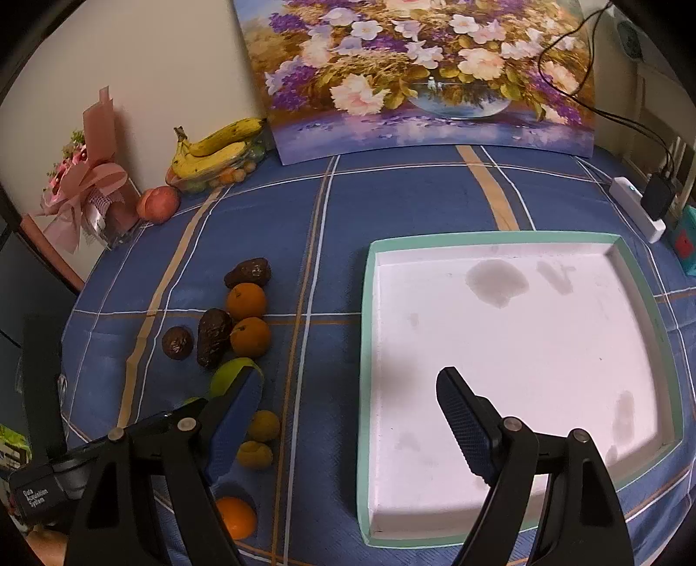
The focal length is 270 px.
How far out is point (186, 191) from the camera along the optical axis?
0.441 meters

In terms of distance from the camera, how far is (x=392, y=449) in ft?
0.531

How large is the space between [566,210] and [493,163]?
12.9 centimetres

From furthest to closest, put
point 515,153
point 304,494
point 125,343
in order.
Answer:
point 515,153, point 125,343, point 304,494

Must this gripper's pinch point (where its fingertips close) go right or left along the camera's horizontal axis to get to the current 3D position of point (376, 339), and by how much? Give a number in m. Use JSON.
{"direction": "right", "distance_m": 0.023}

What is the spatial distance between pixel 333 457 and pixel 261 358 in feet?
0.348

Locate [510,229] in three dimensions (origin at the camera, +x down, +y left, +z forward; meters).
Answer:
(-0.074, -0.174, 0.239)

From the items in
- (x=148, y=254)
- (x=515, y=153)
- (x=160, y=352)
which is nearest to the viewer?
(x=160, y=352)

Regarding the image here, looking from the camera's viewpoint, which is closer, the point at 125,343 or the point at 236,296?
the point at 236,296

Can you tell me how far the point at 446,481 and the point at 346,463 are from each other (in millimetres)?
72

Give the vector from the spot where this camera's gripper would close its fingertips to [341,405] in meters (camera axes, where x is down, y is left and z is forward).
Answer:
(0.044, 0.005, 0.060)

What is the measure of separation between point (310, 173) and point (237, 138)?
16.5 centimetres

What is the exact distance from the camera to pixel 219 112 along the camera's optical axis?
39.4 cm

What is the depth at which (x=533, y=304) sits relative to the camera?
19.3 cm

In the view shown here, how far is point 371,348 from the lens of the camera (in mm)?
183

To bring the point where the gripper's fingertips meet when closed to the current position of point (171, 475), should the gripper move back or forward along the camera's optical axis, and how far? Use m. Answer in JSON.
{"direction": "back", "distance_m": 0.082}

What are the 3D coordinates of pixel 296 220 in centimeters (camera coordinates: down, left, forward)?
(-9.6, 6.3, 31.5)

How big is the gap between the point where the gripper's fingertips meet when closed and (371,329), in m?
0.067

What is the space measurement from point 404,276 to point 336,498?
192 millimetres

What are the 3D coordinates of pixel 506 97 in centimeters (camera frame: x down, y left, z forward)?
(-31.7, -25.2, 27.3)

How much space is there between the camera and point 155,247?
15.17 inches

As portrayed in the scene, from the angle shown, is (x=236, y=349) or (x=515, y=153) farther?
(x=515, y=153)

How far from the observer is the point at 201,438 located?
0.065 metres

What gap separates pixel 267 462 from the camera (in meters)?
0.163

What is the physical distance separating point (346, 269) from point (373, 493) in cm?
19.6

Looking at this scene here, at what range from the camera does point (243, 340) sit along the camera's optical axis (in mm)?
210

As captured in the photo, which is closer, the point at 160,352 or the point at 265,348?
the point at 265,348
